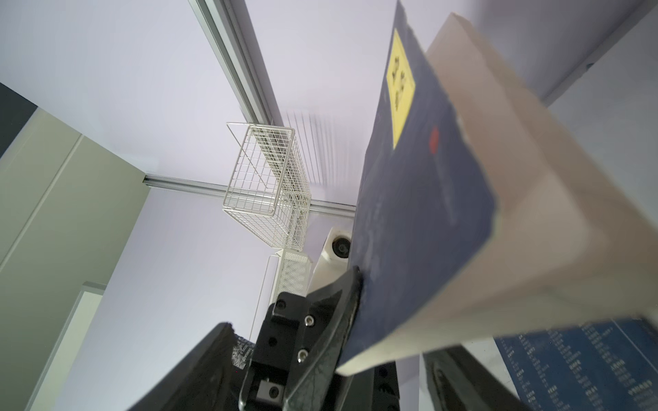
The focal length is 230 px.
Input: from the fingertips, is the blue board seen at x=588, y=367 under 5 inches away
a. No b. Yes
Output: a. No
